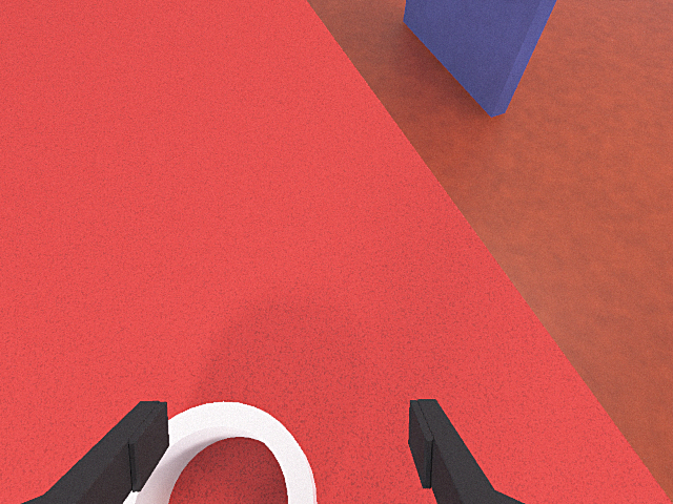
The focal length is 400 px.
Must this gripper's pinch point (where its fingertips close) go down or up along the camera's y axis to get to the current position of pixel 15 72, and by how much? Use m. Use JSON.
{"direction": "up", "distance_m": 0.246}

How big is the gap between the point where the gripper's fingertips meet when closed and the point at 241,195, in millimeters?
280

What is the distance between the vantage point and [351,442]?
0.832 feet

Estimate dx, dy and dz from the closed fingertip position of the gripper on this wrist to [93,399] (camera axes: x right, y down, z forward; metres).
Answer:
(-0.151, 0.054, 0.162)

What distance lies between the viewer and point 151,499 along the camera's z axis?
21.3cm

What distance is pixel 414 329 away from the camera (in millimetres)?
293

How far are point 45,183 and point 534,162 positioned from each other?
4.758 ft

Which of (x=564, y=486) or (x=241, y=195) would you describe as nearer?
(x=564, y=486)

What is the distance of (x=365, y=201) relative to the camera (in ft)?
1.165

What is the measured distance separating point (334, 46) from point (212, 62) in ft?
0.476

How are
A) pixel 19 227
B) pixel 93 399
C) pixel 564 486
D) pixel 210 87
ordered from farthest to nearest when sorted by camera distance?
1. pixel 210 87
2. pixel 19 227
3. pixel 93 399
4. pixel 564 486

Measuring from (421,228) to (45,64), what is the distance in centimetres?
46.3

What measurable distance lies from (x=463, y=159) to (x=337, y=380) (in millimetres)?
1295

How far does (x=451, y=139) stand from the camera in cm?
146.4

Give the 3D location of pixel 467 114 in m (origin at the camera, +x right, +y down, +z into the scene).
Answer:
(0.507, -0.532, 1.533)

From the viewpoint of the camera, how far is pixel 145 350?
0.283 metres

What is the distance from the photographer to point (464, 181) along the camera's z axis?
1358 mm

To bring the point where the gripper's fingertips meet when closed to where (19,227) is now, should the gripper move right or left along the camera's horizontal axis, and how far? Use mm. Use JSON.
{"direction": "left", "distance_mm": 257}

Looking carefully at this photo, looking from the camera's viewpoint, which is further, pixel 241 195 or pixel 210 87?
pixel 210 87

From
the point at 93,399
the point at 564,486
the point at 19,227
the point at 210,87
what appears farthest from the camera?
the point at 210,87

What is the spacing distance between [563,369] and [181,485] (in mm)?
264

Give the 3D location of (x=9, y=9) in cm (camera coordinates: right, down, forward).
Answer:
(-42.1, -31.3, 51.1)

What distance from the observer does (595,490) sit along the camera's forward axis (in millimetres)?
241

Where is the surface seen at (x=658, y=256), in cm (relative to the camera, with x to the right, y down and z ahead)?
(98.5, 1.4, 121.0)

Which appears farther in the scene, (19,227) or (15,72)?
(15,72)

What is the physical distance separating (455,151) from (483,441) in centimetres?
131.6

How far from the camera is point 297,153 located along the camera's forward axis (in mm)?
384
